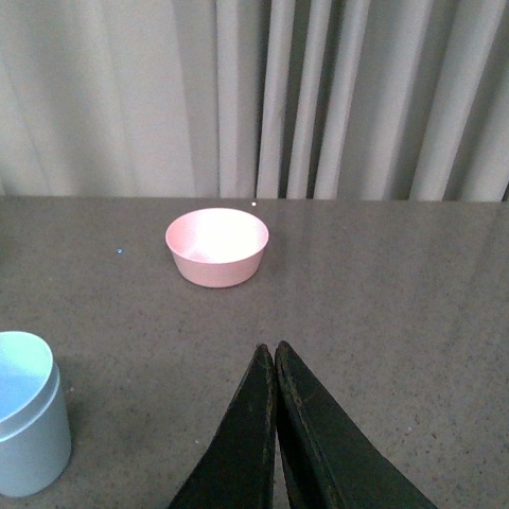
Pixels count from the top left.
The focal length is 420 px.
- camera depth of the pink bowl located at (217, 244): 54.9 centimetres
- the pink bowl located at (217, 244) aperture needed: 11.1 centimetres
